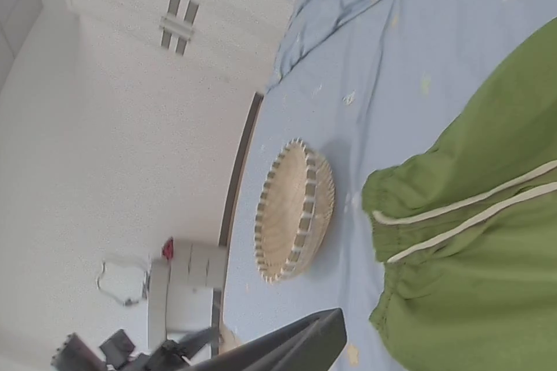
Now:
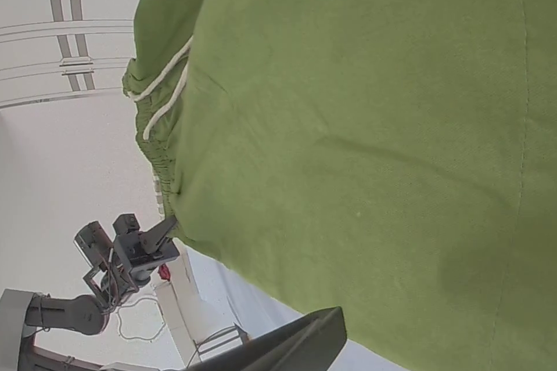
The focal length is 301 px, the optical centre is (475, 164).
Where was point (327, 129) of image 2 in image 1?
out of view
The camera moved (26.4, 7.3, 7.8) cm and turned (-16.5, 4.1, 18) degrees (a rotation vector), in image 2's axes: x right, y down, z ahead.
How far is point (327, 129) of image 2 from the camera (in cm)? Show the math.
Same point in image 1: out of view, so can't triangulate
Estimated depth ≈ 12.8 cm
